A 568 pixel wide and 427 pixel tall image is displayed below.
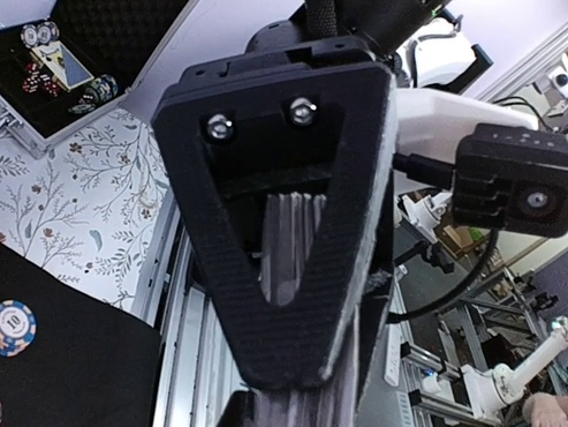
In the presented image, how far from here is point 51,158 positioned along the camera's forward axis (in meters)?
0.416

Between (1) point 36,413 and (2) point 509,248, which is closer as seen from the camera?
(1) point 36,413

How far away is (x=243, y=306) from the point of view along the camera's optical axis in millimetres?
77

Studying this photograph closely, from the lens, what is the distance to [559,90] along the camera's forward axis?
57.2 cm

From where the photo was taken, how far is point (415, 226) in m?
1.276

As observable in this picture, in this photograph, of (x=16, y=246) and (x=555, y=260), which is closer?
(x=16, y=246)

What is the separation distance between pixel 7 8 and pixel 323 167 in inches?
28.09

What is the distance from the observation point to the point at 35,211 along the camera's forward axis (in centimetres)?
36.3

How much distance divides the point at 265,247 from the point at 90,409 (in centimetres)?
30.2

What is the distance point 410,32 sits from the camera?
0.169 metres

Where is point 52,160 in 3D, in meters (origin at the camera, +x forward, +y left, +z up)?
(0.415, 0.280, 0.062)

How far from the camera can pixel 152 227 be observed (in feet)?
1.587

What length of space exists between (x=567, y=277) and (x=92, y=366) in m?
3.745

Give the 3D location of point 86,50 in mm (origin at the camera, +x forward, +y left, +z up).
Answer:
(521, 306, 252)

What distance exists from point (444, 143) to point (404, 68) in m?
0.175

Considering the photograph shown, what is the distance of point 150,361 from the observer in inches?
14.29

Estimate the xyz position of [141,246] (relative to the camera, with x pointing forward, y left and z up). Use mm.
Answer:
(451, 172, -40)

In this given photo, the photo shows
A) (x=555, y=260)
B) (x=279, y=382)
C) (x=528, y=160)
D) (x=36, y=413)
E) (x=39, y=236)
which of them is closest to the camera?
(x=279, y=382)

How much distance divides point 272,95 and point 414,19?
0.353 ft

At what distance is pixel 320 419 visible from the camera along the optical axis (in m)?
0.066

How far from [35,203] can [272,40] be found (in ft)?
1.088

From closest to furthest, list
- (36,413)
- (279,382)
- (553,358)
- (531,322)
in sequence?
(279,382), (36,413), (553,358), (531,322)
